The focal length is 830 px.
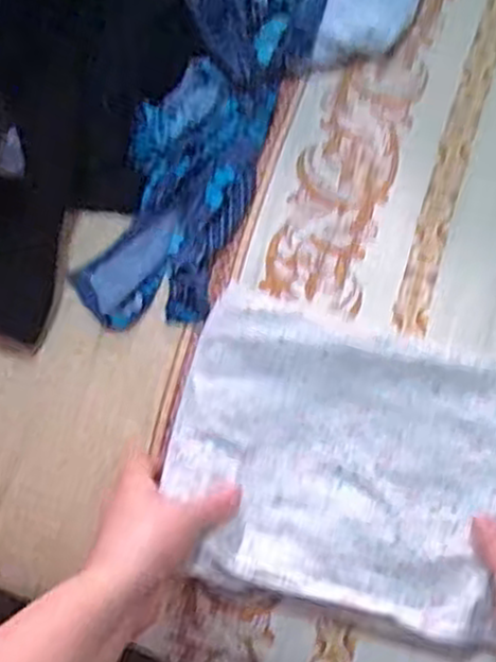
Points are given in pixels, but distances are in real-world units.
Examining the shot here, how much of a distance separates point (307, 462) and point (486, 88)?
34.9 cm

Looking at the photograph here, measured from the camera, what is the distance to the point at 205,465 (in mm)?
534

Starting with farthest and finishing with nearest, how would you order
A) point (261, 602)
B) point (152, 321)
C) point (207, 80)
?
point (207, 80) → point (152, 321) → point (261, 602)

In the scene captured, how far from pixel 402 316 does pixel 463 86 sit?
0.214 m

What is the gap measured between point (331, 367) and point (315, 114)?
22.4cm

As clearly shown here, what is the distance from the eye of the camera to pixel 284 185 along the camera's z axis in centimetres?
63.9

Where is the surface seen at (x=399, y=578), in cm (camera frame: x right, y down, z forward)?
(9.6, 15.7, 51.6)

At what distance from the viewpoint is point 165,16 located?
2.101 ft

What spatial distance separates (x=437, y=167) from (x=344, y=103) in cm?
9.0

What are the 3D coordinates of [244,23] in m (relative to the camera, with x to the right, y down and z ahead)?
(-0.003, -0.240, 0.661)

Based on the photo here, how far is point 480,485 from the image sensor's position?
537 mm

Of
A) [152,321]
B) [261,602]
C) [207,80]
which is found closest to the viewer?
[261,602]

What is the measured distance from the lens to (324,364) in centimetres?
55.6

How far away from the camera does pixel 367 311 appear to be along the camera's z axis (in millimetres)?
595

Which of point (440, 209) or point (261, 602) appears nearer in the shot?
point (261, 602)

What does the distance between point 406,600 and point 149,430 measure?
20.2cm

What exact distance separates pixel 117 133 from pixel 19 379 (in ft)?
0.646

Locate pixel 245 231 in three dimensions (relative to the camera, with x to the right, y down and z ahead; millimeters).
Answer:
(-2, -73, 617)

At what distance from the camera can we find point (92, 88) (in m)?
0.608

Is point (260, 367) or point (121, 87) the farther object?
point (121, 87)

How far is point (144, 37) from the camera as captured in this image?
631 mm

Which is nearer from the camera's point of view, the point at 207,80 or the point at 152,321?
the point at 152,321

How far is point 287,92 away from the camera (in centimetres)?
66.6
